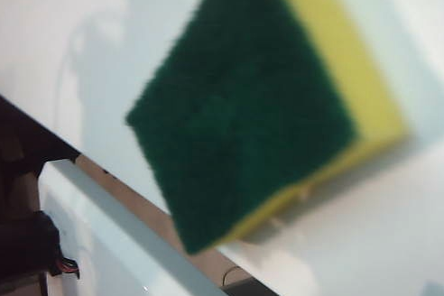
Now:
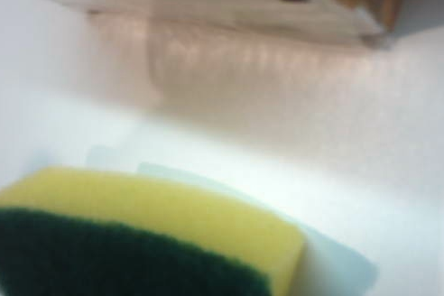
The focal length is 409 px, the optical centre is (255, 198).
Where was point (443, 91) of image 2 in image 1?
out of view
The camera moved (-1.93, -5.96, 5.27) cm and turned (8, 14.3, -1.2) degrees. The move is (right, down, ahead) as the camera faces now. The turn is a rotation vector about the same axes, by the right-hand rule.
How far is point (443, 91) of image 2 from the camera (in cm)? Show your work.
Match in image 1: out of view, so can't triangulate
Depth by eye ≈ 6.7 cm
